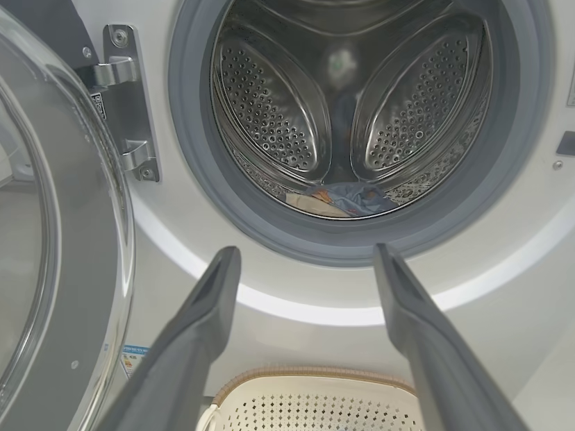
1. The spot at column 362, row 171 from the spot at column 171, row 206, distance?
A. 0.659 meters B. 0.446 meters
B. 0.446 meters
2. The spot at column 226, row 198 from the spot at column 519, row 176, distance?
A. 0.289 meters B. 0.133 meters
A. 0.289 meters
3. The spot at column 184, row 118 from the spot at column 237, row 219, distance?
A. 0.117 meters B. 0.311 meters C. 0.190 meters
A. 0.117 meters
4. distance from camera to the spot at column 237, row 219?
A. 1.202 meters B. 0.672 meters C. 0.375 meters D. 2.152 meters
C. 0.375 meters
